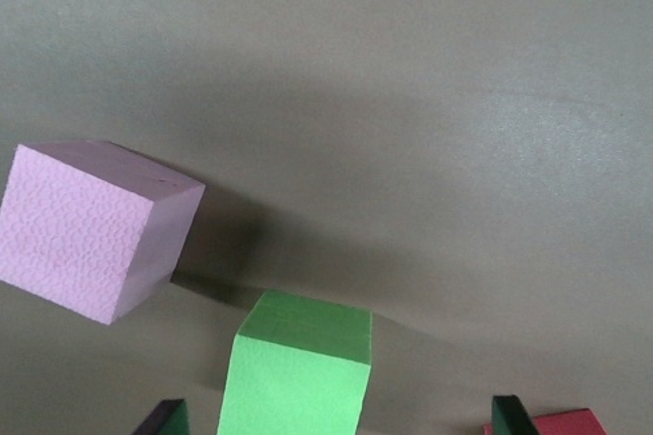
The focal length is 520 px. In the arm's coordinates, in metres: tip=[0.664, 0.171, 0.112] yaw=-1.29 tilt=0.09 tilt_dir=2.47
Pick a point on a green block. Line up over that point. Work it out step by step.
Green block: at (299, 359)
Going straight down, the gripper lands at: (368, 291)
Offset right in the image ≈ -0.026 m
Offset up in the image ≈ -0.012 m
Image right, in the arm's axes = (cos(yaw), sin(yaw)) = (cos(-1.29), sin(-1.29)) = (0.277, -0.961)
Image up, in the arm's axes = (-sin(yaw), cos(yaw)) = (0.961, 0.277)
Move = offset right × image right + offset up × image up = -0.026 × (0.277, -0.961) + (-0.012) × (0.961, 0.277) = (-0.019, 0.022) m
New position = tip + move = (0.664, 0.171) + (-0.019, 0.022) = (0.645, 0.193) m
Length of the move = √((-0.019)² + 0.022²) = 0.029 m
Lined up already (within 0.02 m)? 0.029 ≥ 0.02, so no
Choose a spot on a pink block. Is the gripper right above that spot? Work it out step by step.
Pink block: at (95, 219)
Going straight down, the gripper lands at: (368, 291)
Offset right in the image ≈ -0.108 m
Offset up in the image ≈ 0.051 m
Image right, in the arm's axes = (cos(yaw), sin(yaw)) = (cos(-1.29), sin(-1.29)) = (0.277, -0.961)
Image up, in the arm's axes = (-sin(yaw), cos(yaw)) = (0.961, 0.277)
Move = offset right × image right + offset up × image up = -0.108 × (0.277, -0.961) + 0.051 × (0.961, 0.277) = (0.019, 0.118) m
New position = tip + move = (0.664, 0.171) + (0.019, 0.118) = (0.683, 0.289) m
Length of the move = √(0.019² + 0.118²) = 0.120 m
Lined up (within 0.02 m)? 0.120 ≥ 0.02, so no
